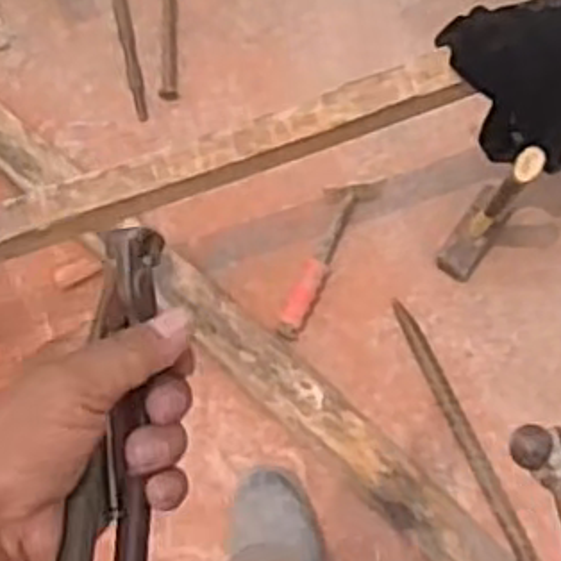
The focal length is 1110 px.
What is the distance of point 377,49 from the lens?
1487 mm

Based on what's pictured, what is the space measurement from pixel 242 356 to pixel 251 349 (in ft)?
0.047

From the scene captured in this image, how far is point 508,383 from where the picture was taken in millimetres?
1427

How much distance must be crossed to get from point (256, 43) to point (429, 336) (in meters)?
0.459

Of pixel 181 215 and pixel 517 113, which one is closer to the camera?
pixel 517 113

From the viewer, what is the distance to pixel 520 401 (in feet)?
4.669

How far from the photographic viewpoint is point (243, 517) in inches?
52.35

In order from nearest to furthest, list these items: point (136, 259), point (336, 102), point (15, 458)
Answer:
point (15, 458), point (136, 259), point (336, 102)

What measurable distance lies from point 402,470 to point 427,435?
0.218 ft

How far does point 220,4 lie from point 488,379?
2.090 ft

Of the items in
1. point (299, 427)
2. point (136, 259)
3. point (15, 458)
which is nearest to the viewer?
point (15, 458)

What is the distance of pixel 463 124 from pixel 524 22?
1.363 ft

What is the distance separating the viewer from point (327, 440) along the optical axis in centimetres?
135.3

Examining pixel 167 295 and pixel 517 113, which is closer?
pixel 517 113

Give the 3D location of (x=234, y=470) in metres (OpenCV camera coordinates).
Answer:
(-0.057, 0.239, 1.417)

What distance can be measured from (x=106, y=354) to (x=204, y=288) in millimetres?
941

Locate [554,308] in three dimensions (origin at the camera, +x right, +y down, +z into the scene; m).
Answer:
(0.356, 0.036, 1.441)

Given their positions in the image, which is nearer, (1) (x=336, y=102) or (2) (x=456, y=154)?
(1) (x=336, y=102)

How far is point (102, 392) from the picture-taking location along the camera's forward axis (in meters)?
0.469

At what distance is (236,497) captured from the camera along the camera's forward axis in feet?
4.418

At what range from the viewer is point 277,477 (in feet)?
4.486

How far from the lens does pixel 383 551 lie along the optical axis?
4.514 ft

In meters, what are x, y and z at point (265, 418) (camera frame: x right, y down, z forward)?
(-0.019, 0.176, 1.429)
